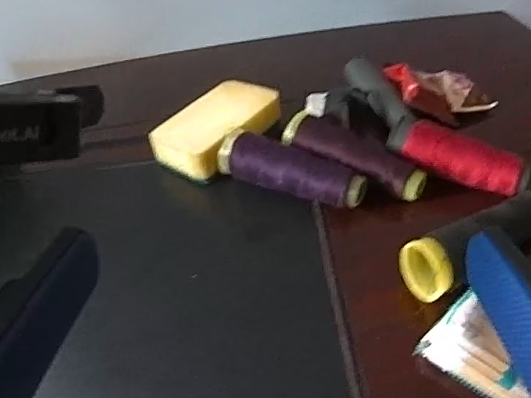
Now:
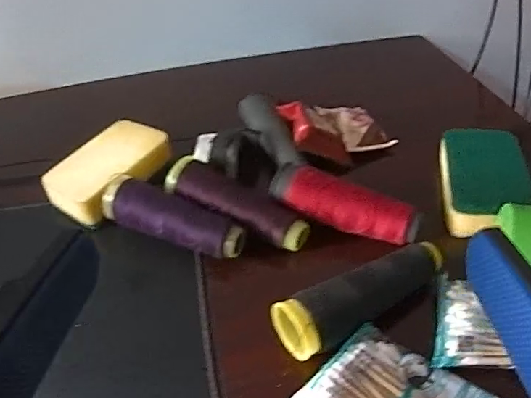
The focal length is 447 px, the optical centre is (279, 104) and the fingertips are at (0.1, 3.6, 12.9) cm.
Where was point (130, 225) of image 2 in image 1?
[247, 177]
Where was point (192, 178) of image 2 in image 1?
[310, 132]
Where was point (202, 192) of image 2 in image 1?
[320, 144]
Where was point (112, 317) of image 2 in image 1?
[231, 267]
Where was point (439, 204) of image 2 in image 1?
out of view
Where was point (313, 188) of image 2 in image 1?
[430, 141]
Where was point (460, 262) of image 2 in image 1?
out of view
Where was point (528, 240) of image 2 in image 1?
out of view
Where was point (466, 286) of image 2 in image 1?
out of view
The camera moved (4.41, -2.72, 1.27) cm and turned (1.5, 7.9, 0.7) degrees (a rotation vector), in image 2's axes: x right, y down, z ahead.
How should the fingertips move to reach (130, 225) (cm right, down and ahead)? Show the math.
Match in image 1: (247, 177)
Lens distortion: too large to triangulate
Depth by eye: about 32.0 cm
Right of the camera: about -11.4 cm
Down from the camera: about 9.2 cm
Offset = (right, down, depth) - fingertips = (-11.4, 9.2, 32.0) - (0.1, 3.6, 12.9) = (-11.5, 5.6, 19.1) cm
Would the fingertips close on that exact spot? no
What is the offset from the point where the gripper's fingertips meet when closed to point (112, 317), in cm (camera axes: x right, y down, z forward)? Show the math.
Match in image 1: (231, 267)
Lens distortion: too large to triangulate
Depth by eye: about 26.4 cm
Right of the camera: about -11.4 cm
Down from the camera: about 14.5 cm
Offset = (right, down, depth) - fingertips = (-11.4, 14.5, 26.4) - (0.1, 3.6, 12.9) = (-11.5, 10.9, 13.5) cm
Would the fingertips close on that exact spot? no
